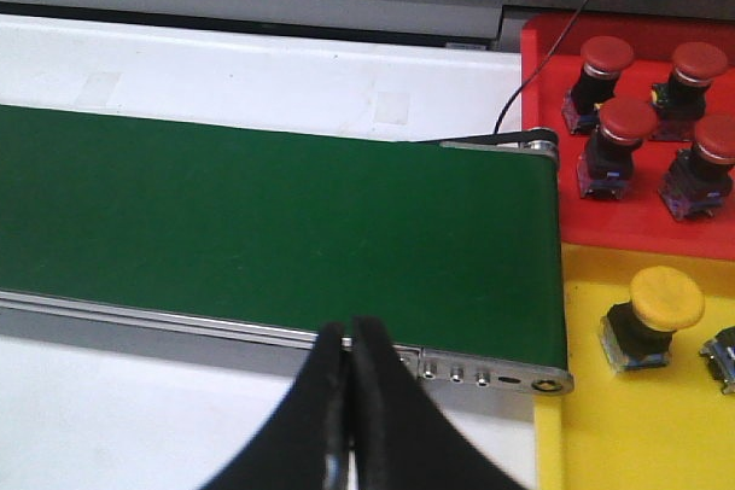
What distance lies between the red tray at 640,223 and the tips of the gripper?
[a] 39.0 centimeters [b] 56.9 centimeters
[a]
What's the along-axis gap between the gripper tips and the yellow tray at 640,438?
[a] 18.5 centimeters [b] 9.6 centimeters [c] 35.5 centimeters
[a]
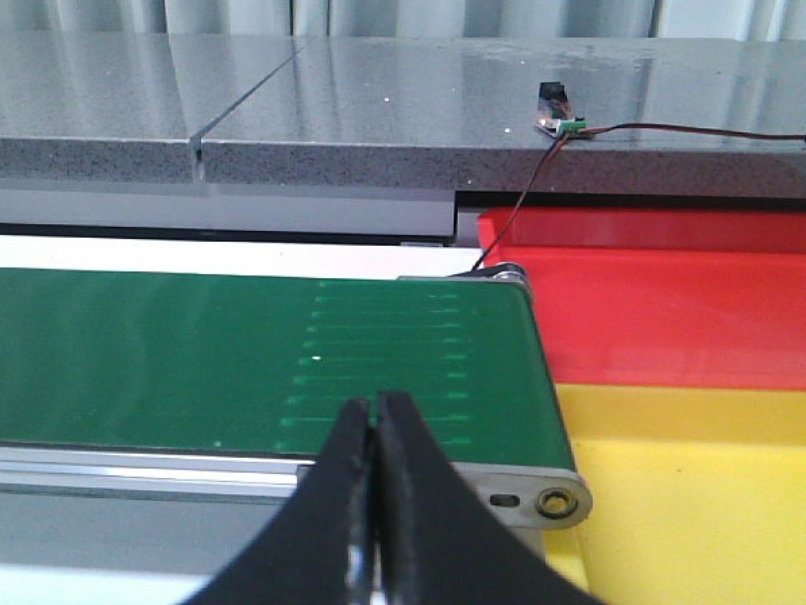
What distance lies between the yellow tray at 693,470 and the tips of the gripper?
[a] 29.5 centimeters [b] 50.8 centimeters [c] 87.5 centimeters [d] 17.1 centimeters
[a]
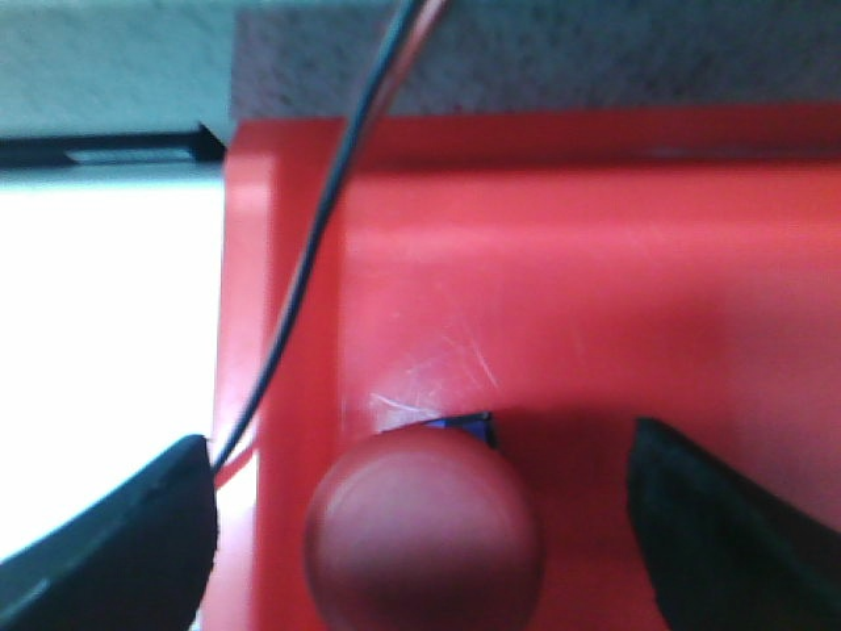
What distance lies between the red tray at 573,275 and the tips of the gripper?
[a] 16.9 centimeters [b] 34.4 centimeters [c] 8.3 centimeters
[c]
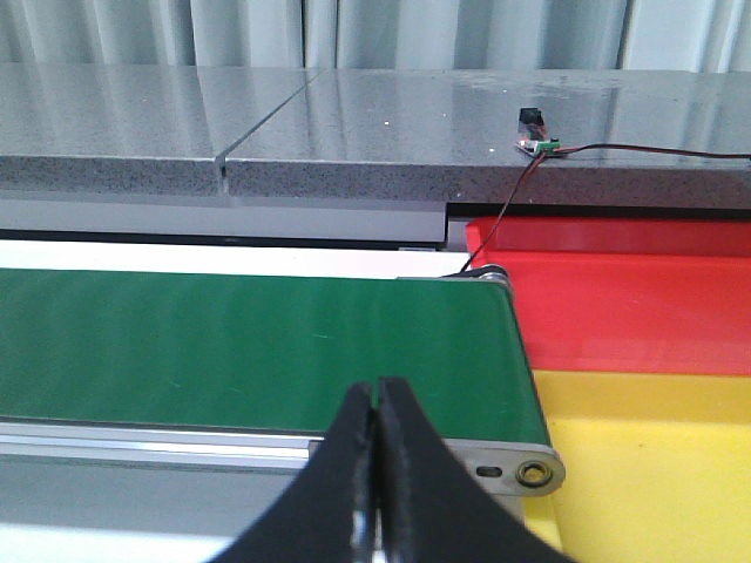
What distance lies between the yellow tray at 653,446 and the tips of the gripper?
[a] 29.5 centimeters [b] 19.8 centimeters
[a]
